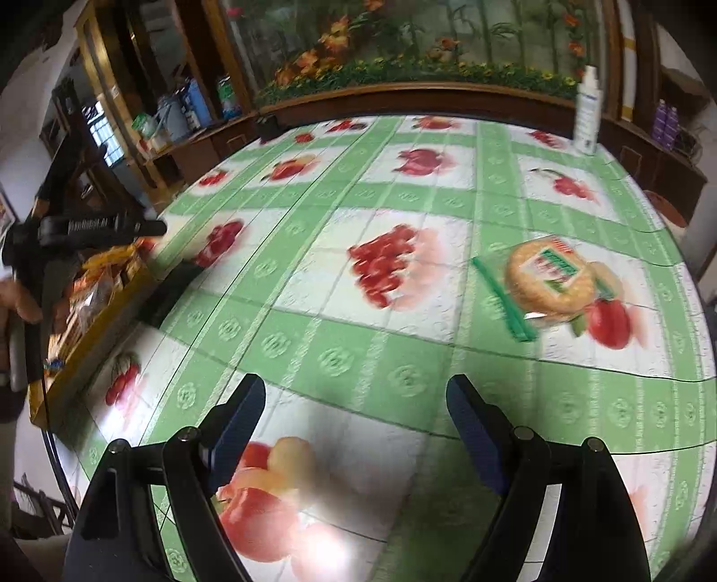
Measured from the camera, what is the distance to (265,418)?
157 millimetres

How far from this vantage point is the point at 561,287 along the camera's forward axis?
0.490ft

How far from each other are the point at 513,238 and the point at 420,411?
169 mm

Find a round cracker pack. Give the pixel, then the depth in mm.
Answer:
(549,280), 156 mm

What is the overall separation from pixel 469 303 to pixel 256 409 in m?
0.149

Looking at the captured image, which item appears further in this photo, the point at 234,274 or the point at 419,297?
the point at 234,274

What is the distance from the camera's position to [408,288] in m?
0.198

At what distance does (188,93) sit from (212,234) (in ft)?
5.129

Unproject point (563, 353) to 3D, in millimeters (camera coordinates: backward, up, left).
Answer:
(-141, -33, -135)

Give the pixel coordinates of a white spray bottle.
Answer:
(587, 110)

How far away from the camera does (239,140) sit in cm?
119.0

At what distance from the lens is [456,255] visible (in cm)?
20.9

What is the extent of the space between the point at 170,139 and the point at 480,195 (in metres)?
1.792

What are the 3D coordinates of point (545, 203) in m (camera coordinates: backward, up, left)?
(-0.233, 0.108, -0.205)

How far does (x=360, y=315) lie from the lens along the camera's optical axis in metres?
0.192

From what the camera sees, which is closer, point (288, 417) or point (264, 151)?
point (288, 417)

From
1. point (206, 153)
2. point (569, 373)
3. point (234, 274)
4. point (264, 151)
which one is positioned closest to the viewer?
point (569, 373)

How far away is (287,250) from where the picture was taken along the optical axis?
254 millimetres

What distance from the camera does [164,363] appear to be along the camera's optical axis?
7.89 inches
